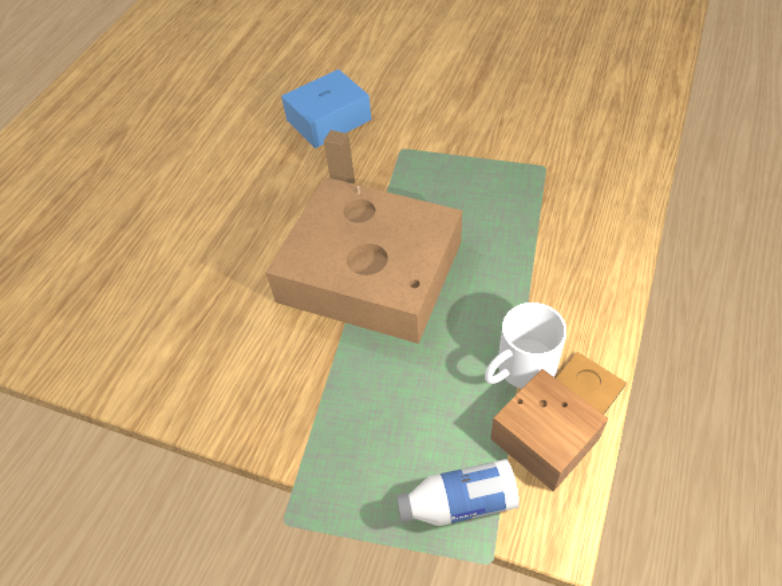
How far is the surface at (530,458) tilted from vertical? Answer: 1°.
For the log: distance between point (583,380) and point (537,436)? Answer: 14 centimetres.
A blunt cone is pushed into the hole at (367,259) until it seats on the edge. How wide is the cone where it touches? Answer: 5 centimetres.
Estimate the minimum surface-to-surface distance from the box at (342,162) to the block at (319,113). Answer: 8 centimetres.
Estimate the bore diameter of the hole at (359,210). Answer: 5 centimetres.
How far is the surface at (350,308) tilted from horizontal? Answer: 90°.
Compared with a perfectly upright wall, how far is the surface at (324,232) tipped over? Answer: 90°.
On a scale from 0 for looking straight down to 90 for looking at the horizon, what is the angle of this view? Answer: 37°.
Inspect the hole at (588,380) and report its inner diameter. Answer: 3 centimetres.
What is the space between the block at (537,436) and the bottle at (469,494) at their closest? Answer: 2 centimetres.
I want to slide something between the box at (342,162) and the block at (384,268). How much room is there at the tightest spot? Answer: 4 centimetres.
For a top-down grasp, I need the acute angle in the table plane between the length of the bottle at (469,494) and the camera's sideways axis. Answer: 11°.
